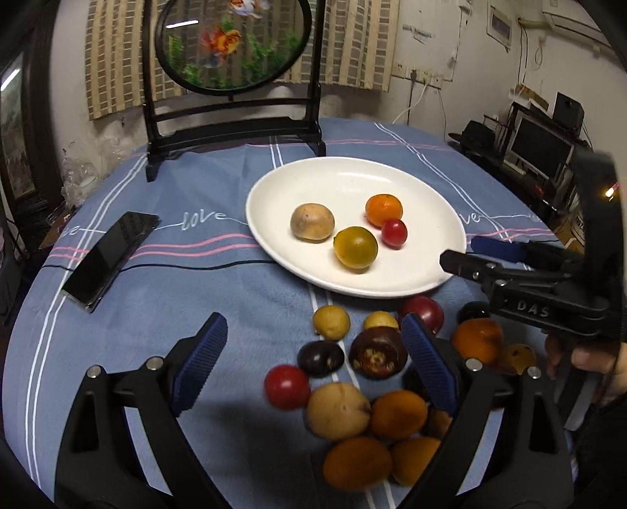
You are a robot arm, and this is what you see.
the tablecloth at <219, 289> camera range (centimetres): 20
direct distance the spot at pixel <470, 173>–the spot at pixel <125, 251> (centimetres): 64
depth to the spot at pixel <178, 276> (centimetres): 21
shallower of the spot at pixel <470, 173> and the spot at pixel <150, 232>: spot at pixel <150, 232>
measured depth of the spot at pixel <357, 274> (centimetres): 22
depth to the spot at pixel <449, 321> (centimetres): 19
